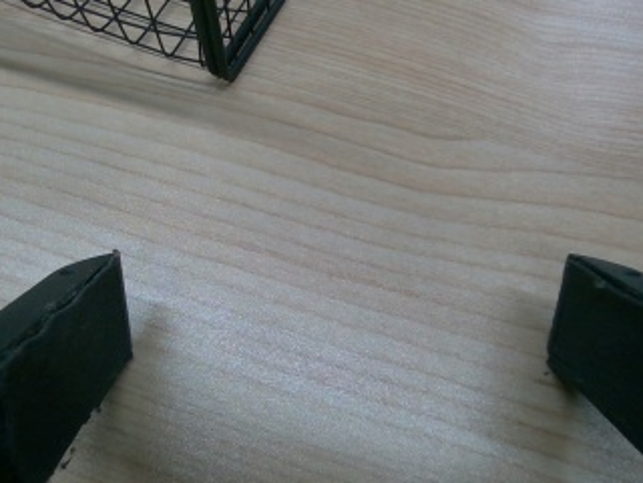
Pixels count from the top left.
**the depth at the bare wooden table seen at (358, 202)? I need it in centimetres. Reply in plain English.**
Measured from the camera, the bare wooden table seen at (358, 202) is 11.3 centimetres away.

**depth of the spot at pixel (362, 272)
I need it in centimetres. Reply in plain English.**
The spot at pixel (362, 272) has a depth from the camera of 10.5 centimetres.

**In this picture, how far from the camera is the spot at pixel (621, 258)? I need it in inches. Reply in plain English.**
The camera is separated from the spot at pixel (621, 258) by 4.3 inches.

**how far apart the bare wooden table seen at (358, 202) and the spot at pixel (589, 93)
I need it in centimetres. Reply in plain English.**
Between the bare wooden table seen at (358, 202) and the spot at pixel (589, 93), the distance is 8.1 centimetres.

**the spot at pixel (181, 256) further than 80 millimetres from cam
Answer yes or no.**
yes

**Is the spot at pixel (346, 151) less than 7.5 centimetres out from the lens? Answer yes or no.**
no

